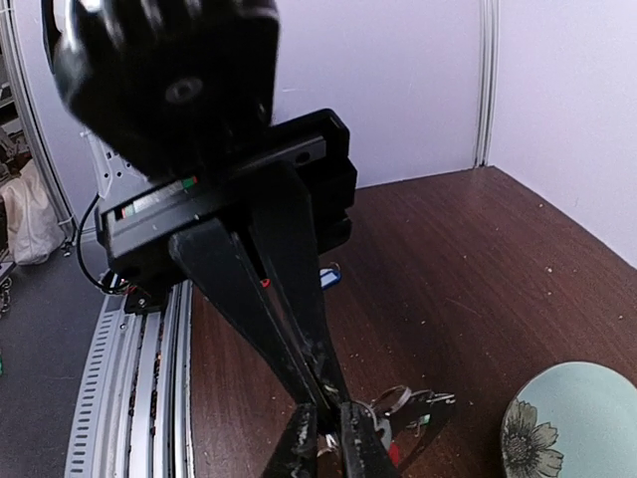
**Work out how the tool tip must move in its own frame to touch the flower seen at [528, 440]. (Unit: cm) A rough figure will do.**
19 to the right, then 19 down, then 8 forward

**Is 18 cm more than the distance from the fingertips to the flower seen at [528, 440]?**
no

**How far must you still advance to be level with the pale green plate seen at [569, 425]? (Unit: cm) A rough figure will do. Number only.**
8

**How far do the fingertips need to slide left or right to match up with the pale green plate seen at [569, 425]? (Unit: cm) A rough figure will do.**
25 to the right

